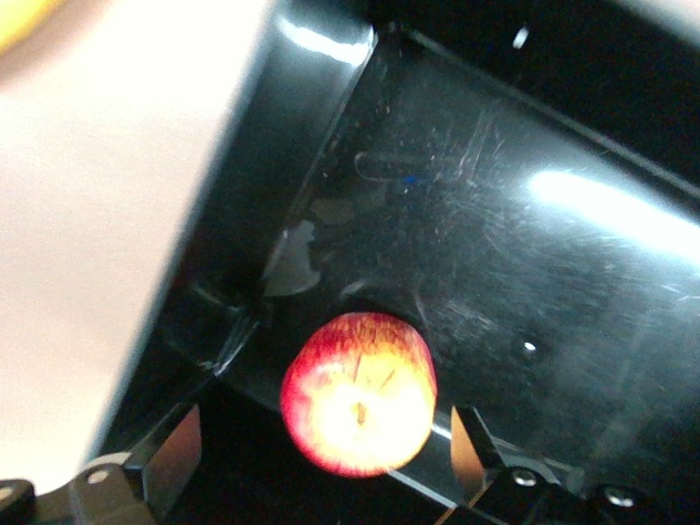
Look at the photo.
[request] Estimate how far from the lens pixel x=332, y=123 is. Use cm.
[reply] That's 22.2 cm.
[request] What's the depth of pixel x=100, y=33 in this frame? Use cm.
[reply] 23.2 cm from the camera.
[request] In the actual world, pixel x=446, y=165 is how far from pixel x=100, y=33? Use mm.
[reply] 199 mm or so.
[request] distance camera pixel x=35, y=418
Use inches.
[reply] The depth is 11.8 in.
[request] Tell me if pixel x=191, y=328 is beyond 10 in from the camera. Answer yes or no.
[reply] No
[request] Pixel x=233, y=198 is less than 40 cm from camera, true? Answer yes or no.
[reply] Yes
